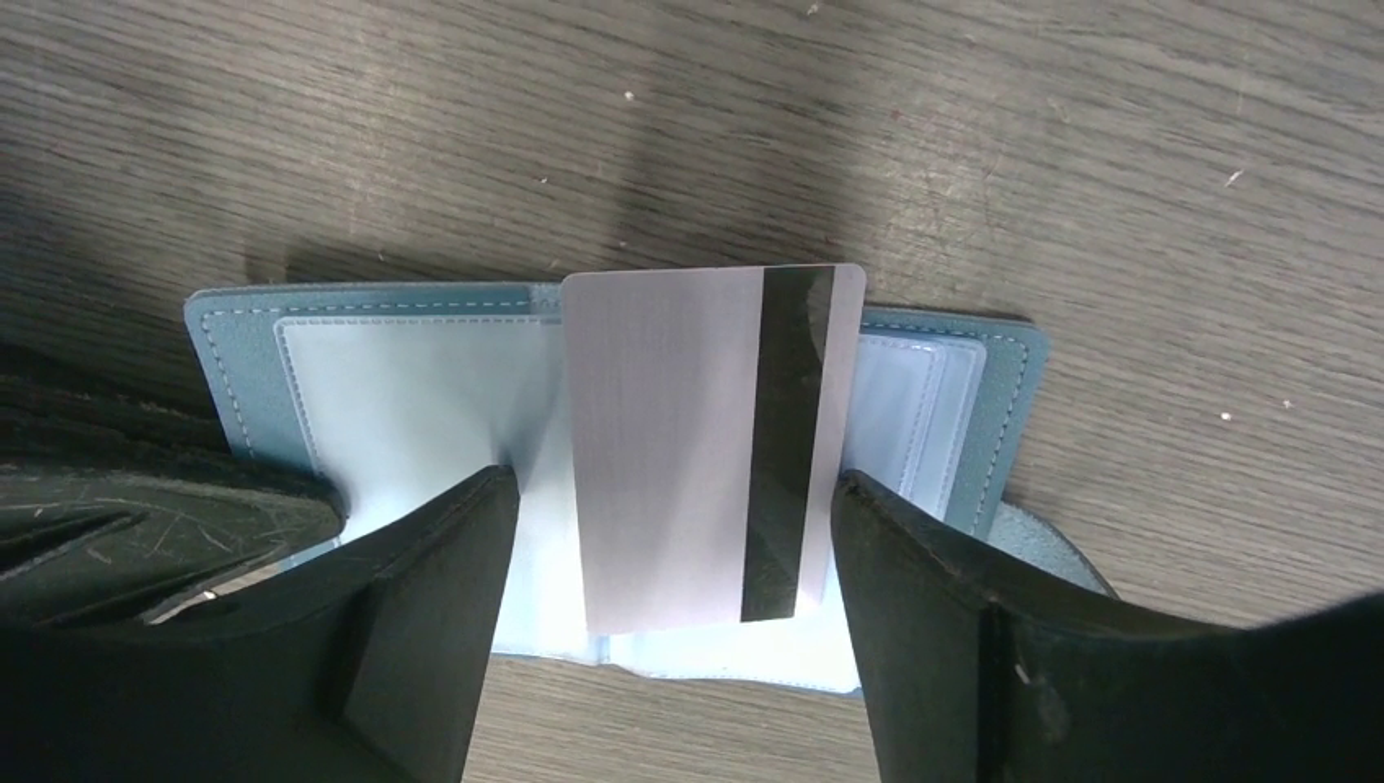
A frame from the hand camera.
Question: How about the lighter VIP card at (x=709, y=349), does it exceed 0.02 metres across?
Answer: yep

Question: I'd like the distance from the camera to the lighter VIP card at (x=709, y=349). In meters, please. Roughly is fine.
Answer: roughly 0.13 metres

